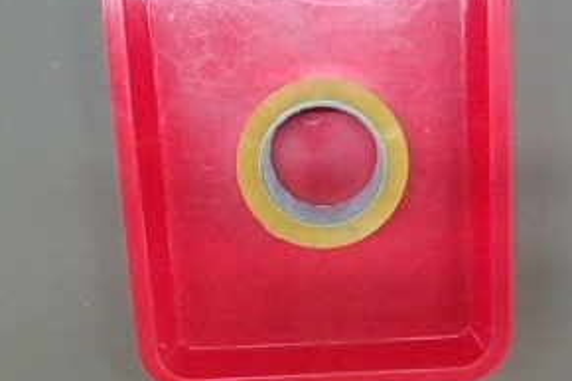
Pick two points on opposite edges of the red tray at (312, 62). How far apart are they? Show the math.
Physical span ≈ 26.2 cm
Edges: (119, 155), (509, 136)
Apparent span = √((509 - 119)² + (155 - 136)²) = 390 px
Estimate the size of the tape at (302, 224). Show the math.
Physical span ≈ 11.0 cm
Edges: (237, 163), (407, 163)
Apparent span = 407 - 237 = 170 px
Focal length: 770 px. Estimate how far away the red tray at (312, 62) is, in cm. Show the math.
Distance from the camera = focal length × physical span / apparent span = 770 × 26.2 / 390 = 51.7 cm
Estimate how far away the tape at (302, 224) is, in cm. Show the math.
Distance from the camera = focal length × physical span / apparent span = 770 × 11.0 / 170 = 49.8 cm
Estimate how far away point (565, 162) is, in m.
0.543
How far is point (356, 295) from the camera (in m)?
0.560
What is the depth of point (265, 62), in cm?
53.0
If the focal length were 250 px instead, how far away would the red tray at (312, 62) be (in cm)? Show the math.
Distance from the camera = focal length × physical span / apparent span = 250 × 26.2 / 390 = 16.8 cm
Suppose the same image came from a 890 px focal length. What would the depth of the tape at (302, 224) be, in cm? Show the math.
Distance from the camera = focal length × physical span / apparent span = 890 × 11.0 / 170 = 57.6 cm
